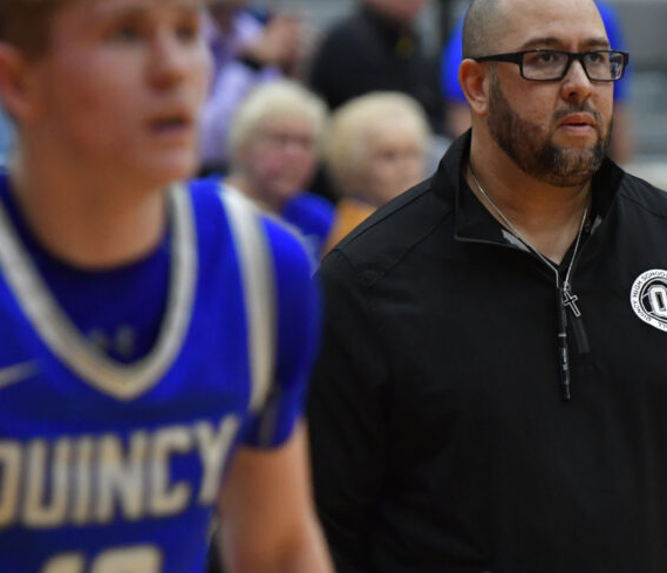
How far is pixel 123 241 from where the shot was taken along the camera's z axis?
3.28 meters

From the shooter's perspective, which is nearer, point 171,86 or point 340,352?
point 171,86

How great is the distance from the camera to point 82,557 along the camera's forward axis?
10.7ft

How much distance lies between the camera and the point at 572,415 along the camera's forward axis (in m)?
5.05

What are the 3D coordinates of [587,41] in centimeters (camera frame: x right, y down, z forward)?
(36, -34, 529)

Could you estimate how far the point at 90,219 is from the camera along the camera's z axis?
3.24m

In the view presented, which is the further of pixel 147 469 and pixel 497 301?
pixel 497 301

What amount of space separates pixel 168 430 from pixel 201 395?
47mm

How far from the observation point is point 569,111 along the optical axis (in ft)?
17.1

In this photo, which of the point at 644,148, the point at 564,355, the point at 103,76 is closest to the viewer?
the point at 103,76

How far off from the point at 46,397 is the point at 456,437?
192 centimetres

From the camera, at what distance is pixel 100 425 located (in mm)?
3231

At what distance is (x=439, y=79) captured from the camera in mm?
14140

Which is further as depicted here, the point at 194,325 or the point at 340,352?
the point at 340,352

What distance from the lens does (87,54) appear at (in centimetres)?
313

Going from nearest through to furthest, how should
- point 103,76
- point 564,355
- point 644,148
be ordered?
point 103,76, point 564,355, point 644,148

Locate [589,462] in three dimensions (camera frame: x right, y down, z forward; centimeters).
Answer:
(34, 23, 504)

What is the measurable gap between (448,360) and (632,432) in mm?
266

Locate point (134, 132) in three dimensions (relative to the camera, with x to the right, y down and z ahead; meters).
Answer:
(-0.17, -0.13, 3.14)

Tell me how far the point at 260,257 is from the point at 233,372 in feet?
0.44

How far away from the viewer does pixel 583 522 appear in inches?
197

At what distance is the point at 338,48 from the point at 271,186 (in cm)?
198

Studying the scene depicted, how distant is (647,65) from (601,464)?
13123 millimetres
